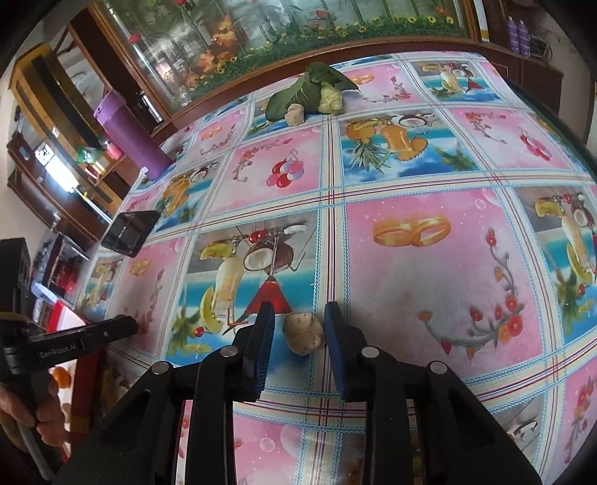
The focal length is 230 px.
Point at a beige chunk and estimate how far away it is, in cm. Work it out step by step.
Location: (303, 330)
Edge pixels: (296, 313), (311, 353)
Apparent size = sqrt((311 - 296)^2 + (353 - 313)^2) = 43 px
True size ≈ 2.3 cm
Distance from the camera = focal length * true size / apparent size = 230 * 2.3 / 43 = 12.3 cm
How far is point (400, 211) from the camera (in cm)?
14.9
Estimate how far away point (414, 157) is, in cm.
17.1
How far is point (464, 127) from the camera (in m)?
0.171
